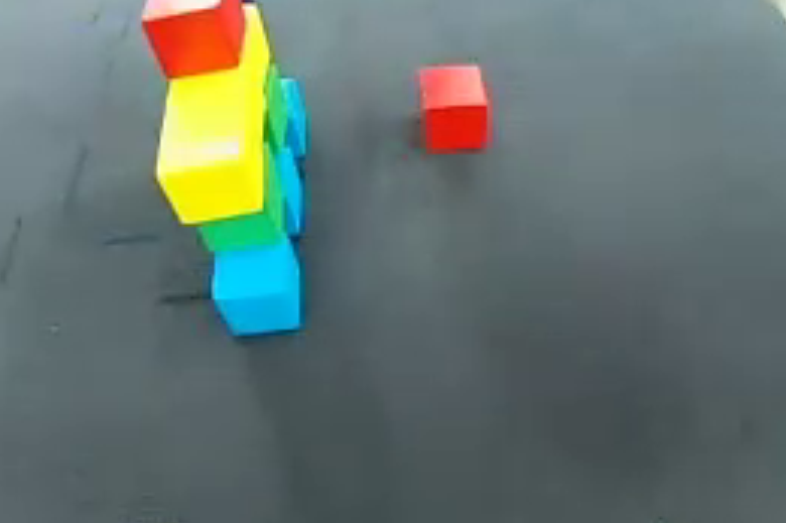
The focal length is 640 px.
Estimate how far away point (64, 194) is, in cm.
31.0
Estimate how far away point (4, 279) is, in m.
0.284
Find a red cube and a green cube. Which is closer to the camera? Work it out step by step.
Red cube: at (454, 101), depth ~ 28.5 cm
Green cube: at (258, 225), depth ~ 23.1 cm
Compare the depths: 23.1 < 28.5
Answer: green cube
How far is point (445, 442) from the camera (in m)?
0.240
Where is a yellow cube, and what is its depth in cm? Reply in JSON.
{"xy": [207, 155], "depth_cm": 19.6}
